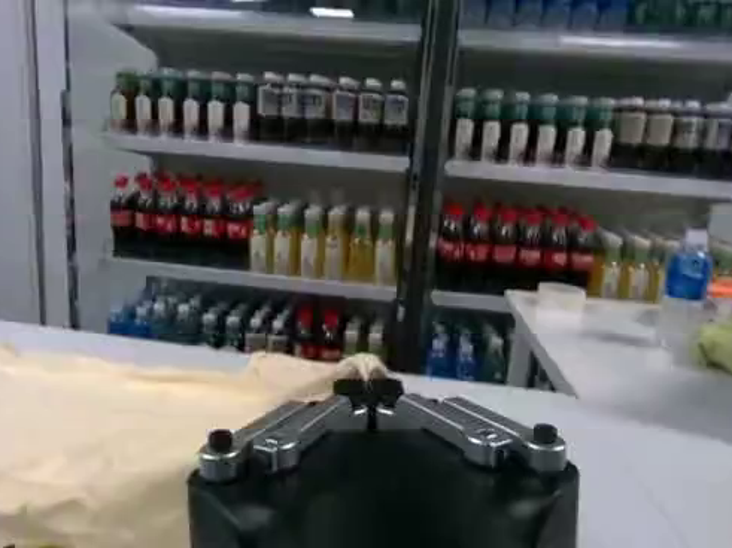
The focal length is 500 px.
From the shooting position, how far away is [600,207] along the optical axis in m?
1.607

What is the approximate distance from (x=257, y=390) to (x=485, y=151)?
1.034 metres

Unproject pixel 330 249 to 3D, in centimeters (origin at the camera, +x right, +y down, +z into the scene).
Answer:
(-10.2, -6.8, 140.0)

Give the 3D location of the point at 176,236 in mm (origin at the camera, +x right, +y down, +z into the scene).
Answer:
(-561, -112, 1449)

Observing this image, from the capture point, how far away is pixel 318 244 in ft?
4.614

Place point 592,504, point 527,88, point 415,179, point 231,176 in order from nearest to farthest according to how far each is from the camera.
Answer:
point 592,504 < point 415,179 < point 527,88 < point 231,176

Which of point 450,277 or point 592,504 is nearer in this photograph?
point 592,504

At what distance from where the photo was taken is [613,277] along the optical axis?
1.353m

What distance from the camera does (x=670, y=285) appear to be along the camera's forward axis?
859 millimetres

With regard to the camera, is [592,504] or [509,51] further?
[509,51]

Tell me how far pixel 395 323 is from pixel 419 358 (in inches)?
4.57

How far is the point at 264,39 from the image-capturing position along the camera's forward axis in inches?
55.83

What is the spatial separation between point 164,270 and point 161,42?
74.5cm

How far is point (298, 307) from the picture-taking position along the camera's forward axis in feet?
5.089

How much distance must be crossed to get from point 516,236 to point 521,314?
1.385 ft

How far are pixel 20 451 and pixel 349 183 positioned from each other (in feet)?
4.554

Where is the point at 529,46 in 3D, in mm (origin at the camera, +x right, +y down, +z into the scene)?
(426, -589, 1297)

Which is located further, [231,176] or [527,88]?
[231,176]

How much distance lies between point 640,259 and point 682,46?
0.551 meters

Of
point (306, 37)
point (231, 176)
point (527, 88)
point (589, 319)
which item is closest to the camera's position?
point (589, 319)

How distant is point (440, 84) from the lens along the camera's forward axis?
1.196 meters

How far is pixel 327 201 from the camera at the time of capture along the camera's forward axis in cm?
170.7

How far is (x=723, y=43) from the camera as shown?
4.213 ft
